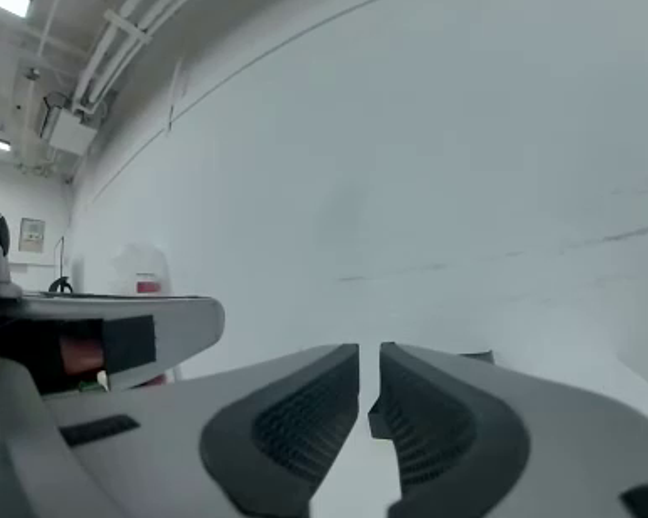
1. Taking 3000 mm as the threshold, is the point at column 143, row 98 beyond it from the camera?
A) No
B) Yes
A
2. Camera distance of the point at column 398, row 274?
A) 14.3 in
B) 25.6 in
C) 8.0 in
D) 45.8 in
B
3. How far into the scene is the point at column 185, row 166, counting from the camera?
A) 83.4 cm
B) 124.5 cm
B
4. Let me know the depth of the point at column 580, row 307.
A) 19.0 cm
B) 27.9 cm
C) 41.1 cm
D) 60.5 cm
C
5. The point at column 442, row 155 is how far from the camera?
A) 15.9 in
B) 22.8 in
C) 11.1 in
B
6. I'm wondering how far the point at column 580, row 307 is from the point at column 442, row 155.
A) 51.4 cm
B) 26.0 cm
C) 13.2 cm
A
